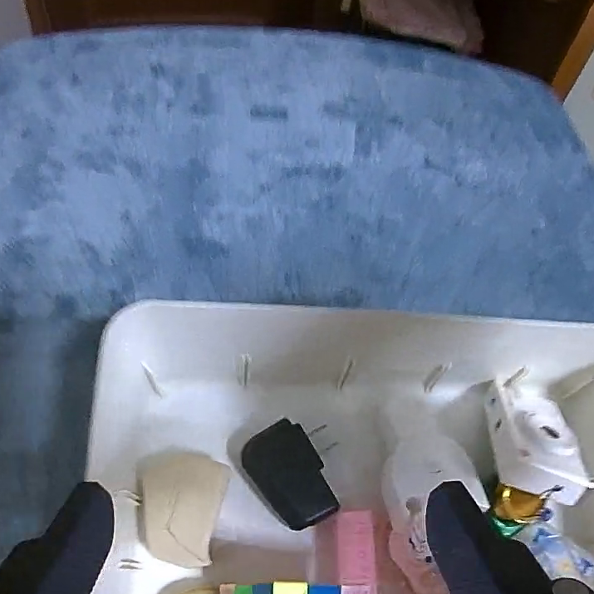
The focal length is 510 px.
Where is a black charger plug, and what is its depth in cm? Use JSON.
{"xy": [289, 468], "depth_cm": 26.4}
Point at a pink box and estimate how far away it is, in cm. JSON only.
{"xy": [358, 544], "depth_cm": 25.1}
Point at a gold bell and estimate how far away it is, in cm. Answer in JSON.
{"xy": [516, 502], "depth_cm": 24.8}
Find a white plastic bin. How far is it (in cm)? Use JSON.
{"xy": [119, 374], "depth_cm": 23.6}
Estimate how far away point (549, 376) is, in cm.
30.1
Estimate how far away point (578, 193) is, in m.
0.403
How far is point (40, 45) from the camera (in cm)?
44.1
